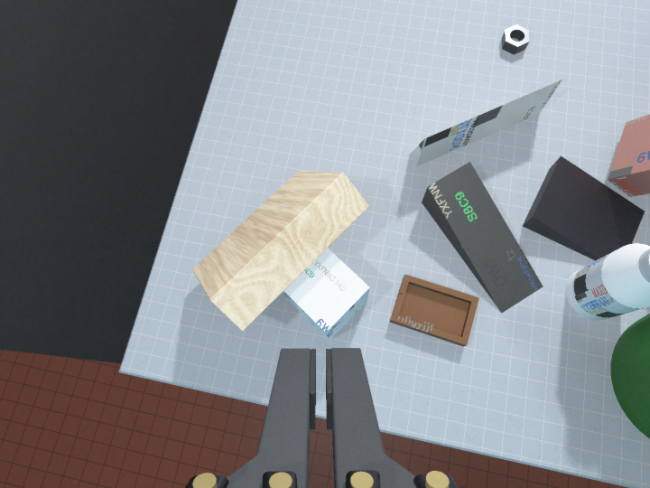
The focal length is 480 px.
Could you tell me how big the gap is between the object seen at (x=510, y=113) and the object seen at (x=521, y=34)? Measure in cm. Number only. 6.2
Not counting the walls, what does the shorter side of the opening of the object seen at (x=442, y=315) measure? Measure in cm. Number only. 3.4
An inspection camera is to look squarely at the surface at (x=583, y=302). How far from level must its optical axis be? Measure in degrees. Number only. 0
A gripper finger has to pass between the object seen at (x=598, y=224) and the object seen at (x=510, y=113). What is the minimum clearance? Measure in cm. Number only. 6.0
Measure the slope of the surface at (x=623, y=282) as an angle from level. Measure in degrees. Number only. 62
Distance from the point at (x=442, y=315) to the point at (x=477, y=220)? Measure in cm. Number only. 9.6
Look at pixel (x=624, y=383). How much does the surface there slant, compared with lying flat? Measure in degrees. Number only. 83
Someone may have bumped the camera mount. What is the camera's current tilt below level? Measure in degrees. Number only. 73
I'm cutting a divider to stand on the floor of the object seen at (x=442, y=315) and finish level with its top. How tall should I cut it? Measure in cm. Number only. 0.8
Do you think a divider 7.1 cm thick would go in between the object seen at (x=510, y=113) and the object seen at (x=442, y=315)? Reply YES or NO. YES
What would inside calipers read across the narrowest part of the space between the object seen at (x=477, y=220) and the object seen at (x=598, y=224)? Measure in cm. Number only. 2.1
